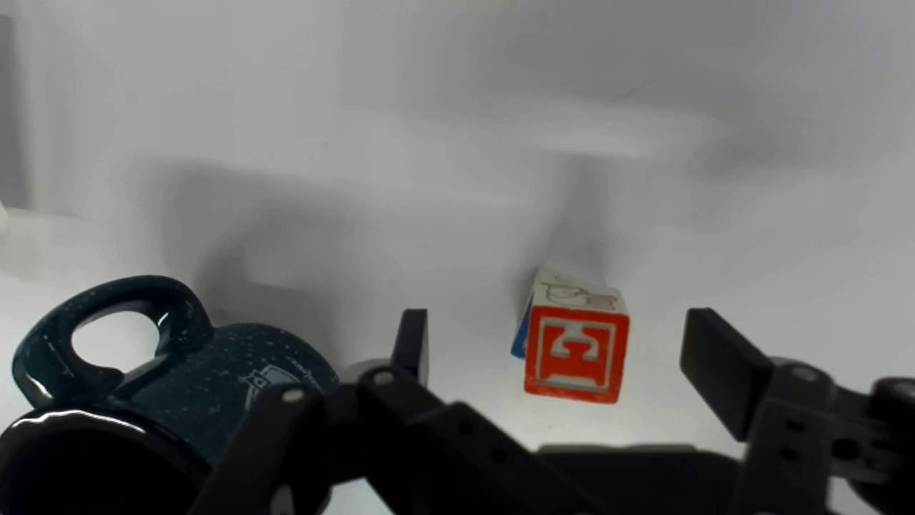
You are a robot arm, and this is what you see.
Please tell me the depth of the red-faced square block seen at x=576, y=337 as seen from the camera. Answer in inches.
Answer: 6.3 inches
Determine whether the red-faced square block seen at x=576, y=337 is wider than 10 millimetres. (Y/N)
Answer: Y
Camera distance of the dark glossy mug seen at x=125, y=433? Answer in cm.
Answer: 16.2 centimetres
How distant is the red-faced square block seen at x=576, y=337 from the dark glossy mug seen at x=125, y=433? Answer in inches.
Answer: 5.6 inches
